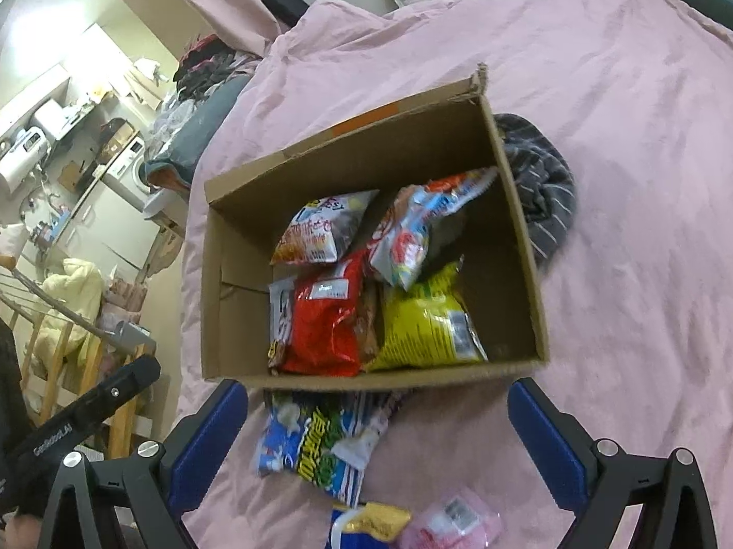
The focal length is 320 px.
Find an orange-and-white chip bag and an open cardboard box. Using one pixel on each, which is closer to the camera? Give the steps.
Orange-and-white chip bag: at (317, 236), depth ≈ 24.5 cm
Open cardboard box: at (236, 268), depth ≈ 31.0 cm
Compare the depths: 24.5 < 31.0
Answer: orange-and-white chip bag
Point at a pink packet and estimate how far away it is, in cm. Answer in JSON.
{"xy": [447, 531], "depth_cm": 18.0}
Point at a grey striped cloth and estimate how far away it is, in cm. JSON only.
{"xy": [546, 190], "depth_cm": 24.5}
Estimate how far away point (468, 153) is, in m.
0.24
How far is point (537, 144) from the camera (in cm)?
27.2
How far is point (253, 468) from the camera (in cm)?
27.2
